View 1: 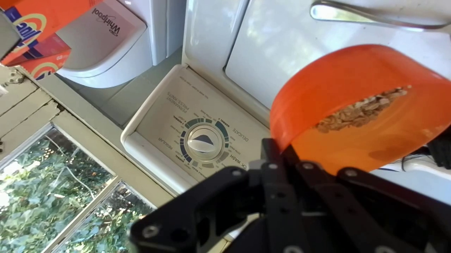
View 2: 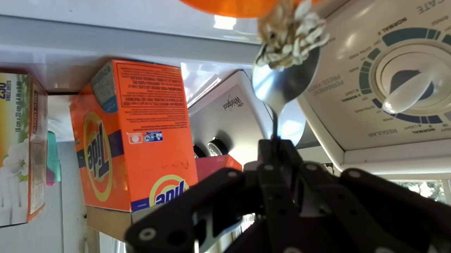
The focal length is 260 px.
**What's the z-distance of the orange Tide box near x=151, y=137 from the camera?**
322 millimetres

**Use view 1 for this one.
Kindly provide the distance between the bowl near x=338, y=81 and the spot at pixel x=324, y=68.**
18 millimetres

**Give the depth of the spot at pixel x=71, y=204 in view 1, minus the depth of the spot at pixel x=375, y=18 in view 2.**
2491 millimetres

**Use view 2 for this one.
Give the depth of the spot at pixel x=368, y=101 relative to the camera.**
256 millimetres

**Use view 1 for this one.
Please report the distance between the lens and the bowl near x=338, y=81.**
138 millimetres

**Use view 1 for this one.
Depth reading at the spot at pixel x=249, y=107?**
462 millimetres

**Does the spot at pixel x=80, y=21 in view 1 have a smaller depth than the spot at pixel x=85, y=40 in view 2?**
nope

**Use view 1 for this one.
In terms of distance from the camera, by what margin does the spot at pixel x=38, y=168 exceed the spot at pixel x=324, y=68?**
2548 millimetres

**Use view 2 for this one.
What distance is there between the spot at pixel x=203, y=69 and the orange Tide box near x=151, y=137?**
136 millimetres

